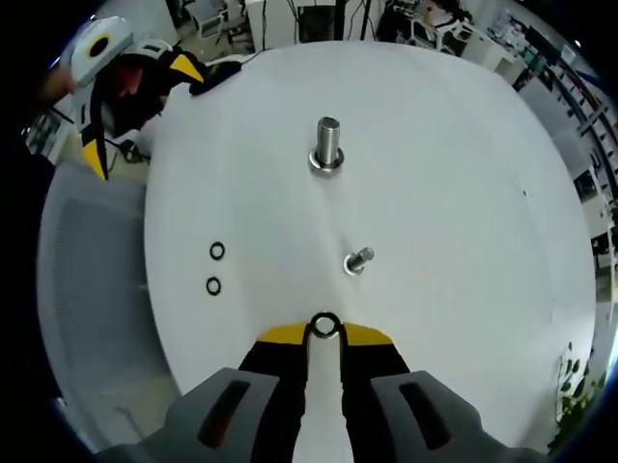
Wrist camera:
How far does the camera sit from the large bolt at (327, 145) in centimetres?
16.9
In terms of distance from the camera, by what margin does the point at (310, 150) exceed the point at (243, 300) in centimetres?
4.1
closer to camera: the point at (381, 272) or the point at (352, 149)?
point at (381, 272)
